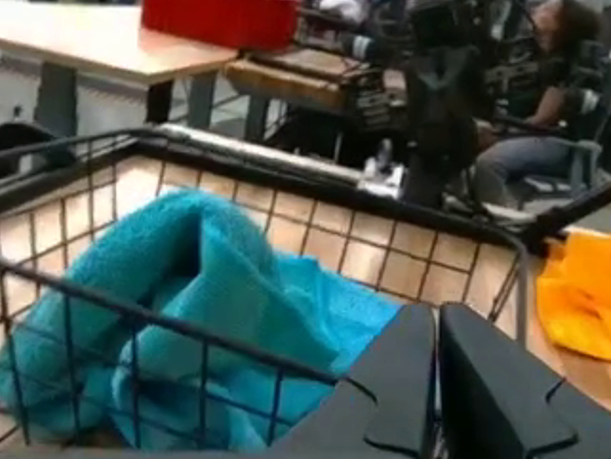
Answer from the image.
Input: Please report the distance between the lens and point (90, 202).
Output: Maybe 63.7 cm.
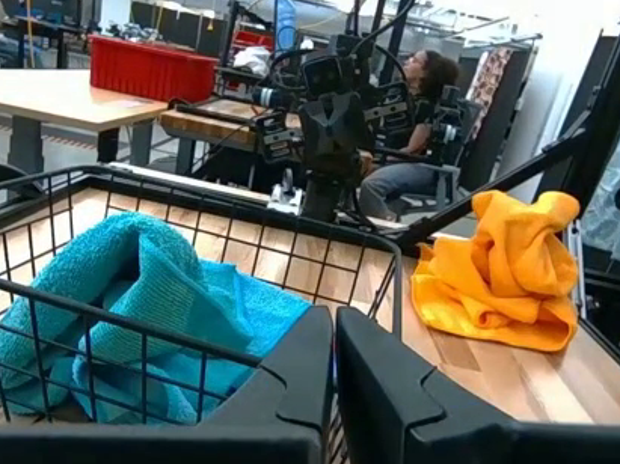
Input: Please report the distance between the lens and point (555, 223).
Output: Maybe 54.3 cm.
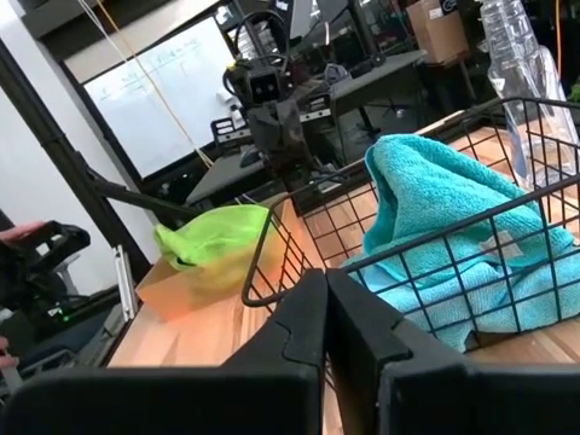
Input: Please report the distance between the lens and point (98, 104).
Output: Maybe 363.4 cm.
